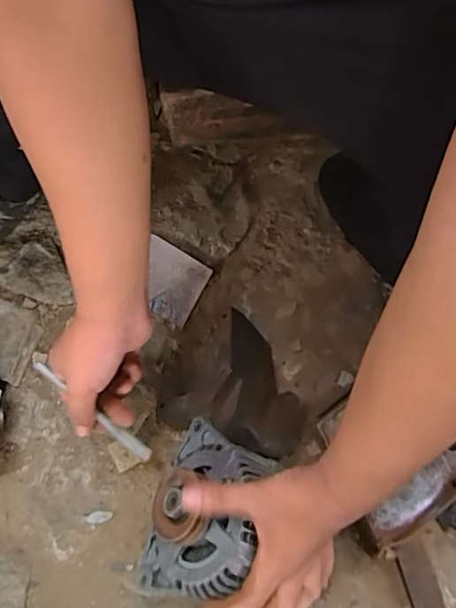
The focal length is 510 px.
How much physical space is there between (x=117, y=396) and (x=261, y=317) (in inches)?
9.62

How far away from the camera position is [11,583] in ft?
2.023

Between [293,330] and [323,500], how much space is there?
0.931ft

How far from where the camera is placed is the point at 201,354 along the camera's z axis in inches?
26.82

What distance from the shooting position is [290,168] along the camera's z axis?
0.705 meters

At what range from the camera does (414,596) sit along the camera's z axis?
0.593 metres

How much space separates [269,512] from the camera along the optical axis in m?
0.451

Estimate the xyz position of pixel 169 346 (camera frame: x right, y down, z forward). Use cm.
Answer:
(-7.8, 5.1, 67.1)

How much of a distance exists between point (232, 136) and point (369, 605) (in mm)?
578

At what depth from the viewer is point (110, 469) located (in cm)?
65.2

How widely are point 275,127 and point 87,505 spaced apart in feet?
1.717

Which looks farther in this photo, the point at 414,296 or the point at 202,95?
the point at 202,95

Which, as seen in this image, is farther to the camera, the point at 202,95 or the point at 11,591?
the point at 11,591

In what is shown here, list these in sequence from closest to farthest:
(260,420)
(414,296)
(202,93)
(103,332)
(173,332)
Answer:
(414,296) < (103,332) < (202,93) < (260,420) < (173,332)

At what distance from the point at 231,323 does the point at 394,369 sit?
0.304m

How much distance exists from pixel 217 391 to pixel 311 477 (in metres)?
0.173

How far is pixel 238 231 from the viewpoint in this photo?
69.0cm

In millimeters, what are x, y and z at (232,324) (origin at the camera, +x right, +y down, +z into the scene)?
(4, 21, 631)

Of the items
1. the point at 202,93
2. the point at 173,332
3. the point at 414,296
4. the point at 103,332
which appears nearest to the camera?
the point at 414,296

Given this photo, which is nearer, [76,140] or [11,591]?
[76,140]

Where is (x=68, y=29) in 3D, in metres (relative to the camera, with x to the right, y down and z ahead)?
(-0.101, -0.174, 0.294)

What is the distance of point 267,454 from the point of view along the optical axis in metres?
0.593

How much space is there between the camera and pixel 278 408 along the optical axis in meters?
0.620
